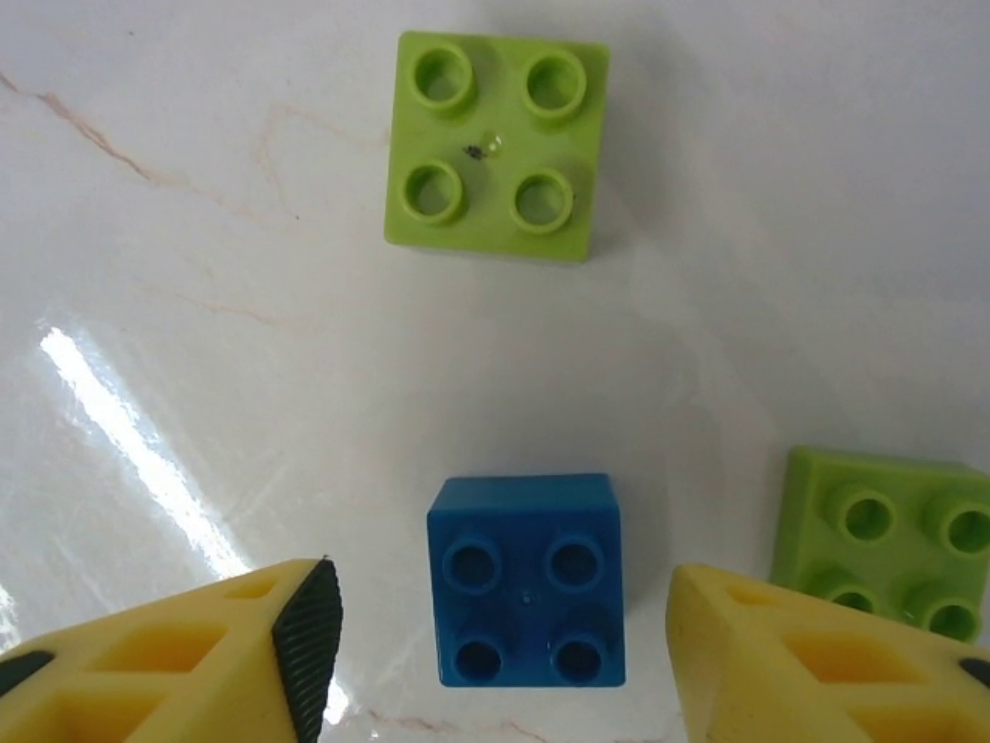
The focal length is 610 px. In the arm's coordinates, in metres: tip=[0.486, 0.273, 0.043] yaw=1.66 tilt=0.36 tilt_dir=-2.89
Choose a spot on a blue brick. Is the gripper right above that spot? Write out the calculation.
Blue brick: at (528, 578)
Going straight down, the gripper lands at: (502, 577)
Gap right in the image ~ 0.004 m
Gap up in the image ~ 0.000 m
Image right, in the arm's axes = (cos(yaw), sin(yaw)) = (cos(1.66), sin(1.66)) = (-0.089, 0.996)
Image up, in the arm's axes = (-sin(yaw), cos(yaw)) = (-0.996, -0.089)
Move = gap right * image right + gap up * image up = 0.004 * (-0.089, 0.996) + 0.000 * (-0.996, -0.089) = (0.000, 0.004) m
New position = tip + move = (0.486, 0.273) + (0.000, 0.004) = (0.486, 0.277) m
Distance to move = sqrt(0.000**2 + 0.004**2) = 0.004 m
Lined up (within 0.02 m)? 0.004 < 0.02, so yes
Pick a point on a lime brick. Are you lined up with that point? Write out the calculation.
Lime brick: at (890, 534)
Going straight down, the gripper lands at: (502, 577)
Gap right in the image ~ 0.063 m
Gap up in the image ~ 0.006 m
Image right, in the arm's axes = (cos(yaw), sin(yaw)) = (cos(1.66), sin(1.66)) = (-0.089, 0.996)
Image up, in the arm's axes = (-sin(yaw), cos(yaw)) = (-0.996, -0.089)
Move = gap right * image right + gap up * image up = 0.063 * (-0.089, 0.996) + 0.006 * (-0.996, -0.089) = (-0.012, 0.062) m
New position = tip + move = (0.486, 0.273) + (-0.012, 0.062) = (0.474, 0.335) m
Distance to move = sqrt((-0.012)**2 + 0.062**2) = 0.063 m
Lined up (within 0.02 m)? 0.063 >= 0.02, so no
